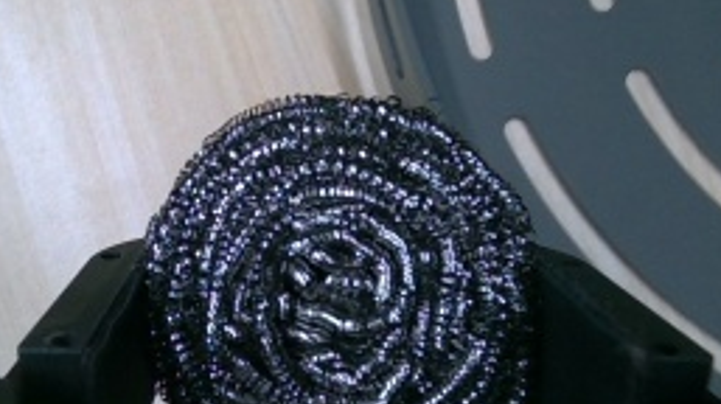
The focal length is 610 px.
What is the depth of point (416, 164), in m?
0.07
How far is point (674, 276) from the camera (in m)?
0.19
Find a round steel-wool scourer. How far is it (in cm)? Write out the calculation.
Location: (340, 262)
Edge pixels: (150, 295), (526, 295)
Span in the image = 526 − 150 = 376 px
Physical span ≈ 4.5 cm
Depth = focal length × physical span ÷ span in the image = 610 × 4.5 ÷ 376 = 7.3 cm
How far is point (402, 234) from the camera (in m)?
0.07
